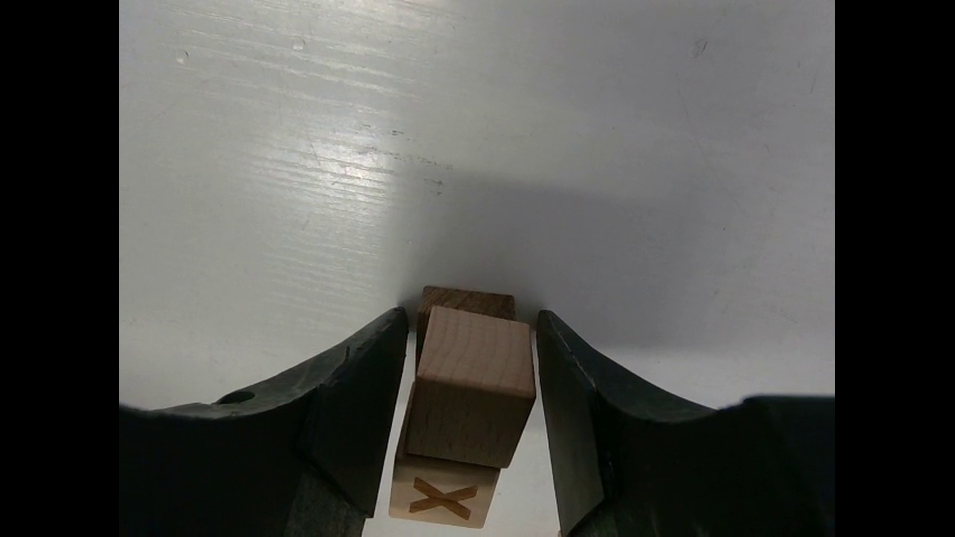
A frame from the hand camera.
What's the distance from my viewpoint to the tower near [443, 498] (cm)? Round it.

approx. 13 centimeters

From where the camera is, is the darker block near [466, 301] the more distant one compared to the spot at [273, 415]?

yep

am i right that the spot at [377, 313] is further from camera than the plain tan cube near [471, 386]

yep

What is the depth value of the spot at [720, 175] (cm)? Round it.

approx. 12 centimeters

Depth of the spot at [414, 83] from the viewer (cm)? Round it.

approx. 11 centimeters

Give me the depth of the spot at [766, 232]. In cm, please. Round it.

approx. 13 centimeters

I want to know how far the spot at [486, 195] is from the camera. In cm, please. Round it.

approx. 13 centimeters

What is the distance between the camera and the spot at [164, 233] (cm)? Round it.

approx. 14 centimeters

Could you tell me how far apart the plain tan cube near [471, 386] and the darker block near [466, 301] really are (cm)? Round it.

approx. 4 centimeters

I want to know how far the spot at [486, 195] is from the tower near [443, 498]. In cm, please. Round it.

approx. 9 centimeters

